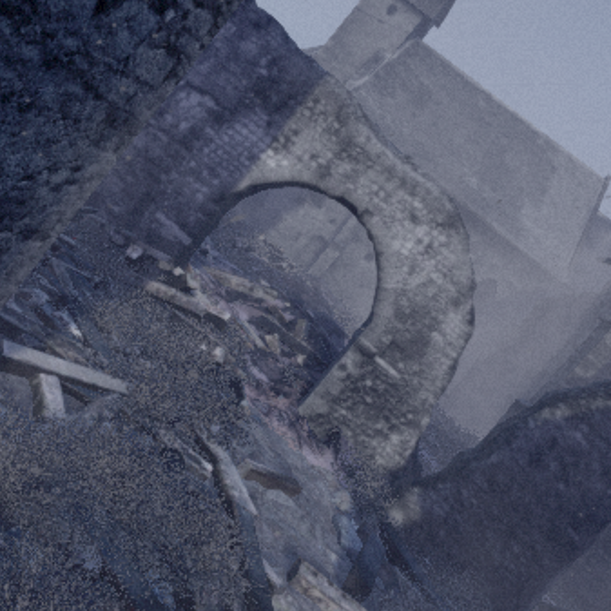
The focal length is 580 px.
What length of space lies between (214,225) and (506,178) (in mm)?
22205

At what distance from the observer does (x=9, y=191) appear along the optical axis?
8.72 ft

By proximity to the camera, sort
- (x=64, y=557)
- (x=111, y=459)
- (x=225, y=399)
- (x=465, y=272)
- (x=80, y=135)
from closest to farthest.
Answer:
1. (x=80, y=135)
2. (x=64, y=557)
3. (x=111, y=459)
4. (x=225, y=399)
5. (x=465, y=272)

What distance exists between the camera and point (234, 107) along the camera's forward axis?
861cm

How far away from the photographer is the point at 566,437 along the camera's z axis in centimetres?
739

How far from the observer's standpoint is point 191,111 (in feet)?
28.5

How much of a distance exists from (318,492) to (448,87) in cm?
2640

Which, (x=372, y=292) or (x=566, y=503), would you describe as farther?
(x=372, y=292)

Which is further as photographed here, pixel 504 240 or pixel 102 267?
pixel 504 240

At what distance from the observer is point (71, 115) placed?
8.55ft

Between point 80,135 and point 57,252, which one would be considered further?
point 57,252

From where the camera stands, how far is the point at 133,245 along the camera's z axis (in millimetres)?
8119

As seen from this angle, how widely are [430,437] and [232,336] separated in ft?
21.1

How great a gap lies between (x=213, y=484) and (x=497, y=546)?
12.9ft

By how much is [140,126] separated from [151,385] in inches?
115

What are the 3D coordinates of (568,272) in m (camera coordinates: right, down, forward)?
(11.86, -1.67, 26.87)

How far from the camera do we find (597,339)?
1445cm

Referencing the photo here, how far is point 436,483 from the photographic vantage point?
303 inches

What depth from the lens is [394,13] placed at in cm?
2780

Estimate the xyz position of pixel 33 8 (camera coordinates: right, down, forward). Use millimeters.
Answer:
(-953, -1039, 1857)

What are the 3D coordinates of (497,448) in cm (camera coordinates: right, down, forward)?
(234, 168, 758)

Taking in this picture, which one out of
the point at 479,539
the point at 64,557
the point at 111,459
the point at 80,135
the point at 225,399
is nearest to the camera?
the point at 80,135

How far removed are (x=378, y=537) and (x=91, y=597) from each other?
187 inches
